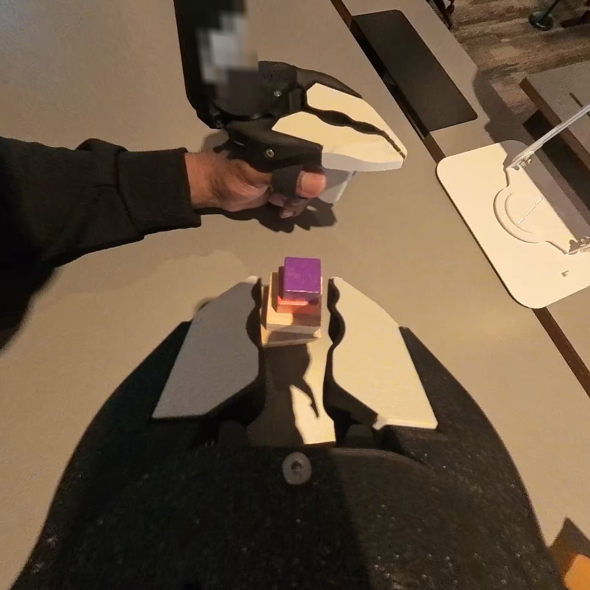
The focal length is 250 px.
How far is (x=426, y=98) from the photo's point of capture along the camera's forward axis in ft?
1.240

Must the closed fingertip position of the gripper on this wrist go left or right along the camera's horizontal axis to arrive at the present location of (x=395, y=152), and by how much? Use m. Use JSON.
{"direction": "right", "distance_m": 0.069}

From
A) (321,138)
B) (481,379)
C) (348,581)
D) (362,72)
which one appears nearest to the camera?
(348,581)

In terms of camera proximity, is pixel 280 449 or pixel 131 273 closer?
pixel 280 449

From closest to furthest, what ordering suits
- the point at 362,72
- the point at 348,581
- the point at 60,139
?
the point at 348,581
the point at 60,139
the point at 362,72

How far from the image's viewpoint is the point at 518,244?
31.6 cm

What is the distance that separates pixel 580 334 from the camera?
0.293 m

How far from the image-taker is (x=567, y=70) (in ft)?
3.939

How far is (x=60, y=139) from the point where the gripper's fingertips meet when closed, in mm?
363

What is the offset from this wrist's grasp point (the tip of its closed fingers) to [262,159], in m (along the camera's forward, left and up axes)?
(0.039, 0.024, 0.089)

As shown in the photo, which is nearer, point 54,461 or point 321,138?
point 321,138

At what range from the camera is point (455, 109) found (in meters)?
0.378

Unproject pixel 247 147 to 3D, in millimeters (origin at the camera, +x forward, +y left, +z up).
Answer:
(181, 35, 108)

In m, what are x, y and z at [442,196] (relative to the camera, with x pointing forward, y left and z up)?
(0.329, -0.196, 0.131)

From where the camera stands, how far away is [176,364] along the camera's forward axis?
0.074 meters

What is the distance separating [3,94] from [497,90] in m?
3.224

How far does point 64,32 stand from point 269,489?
23.04 inches

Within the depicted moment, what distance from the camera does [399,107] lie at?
0.367 m

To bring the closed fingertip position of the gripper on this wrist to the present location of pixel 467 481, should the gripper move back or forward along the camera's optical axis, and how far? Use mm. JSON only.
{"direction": "back", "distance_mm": 93}

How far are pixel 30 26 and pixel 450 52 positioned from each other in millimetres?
626

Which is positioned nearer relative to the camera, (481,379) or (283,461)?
(283,461)

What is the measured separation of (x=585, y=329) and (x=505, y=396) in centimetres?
14.4

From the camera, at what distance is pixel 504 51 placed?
2.347m

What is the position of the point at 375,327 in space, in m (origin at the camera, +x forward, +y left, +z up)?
(0.090, -0.029, -0.012)

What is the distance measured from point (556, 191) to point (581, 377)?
25.1cm

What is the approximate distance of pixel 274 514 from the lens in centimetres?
4.3

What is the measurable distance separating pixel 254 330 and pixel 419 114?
435mm
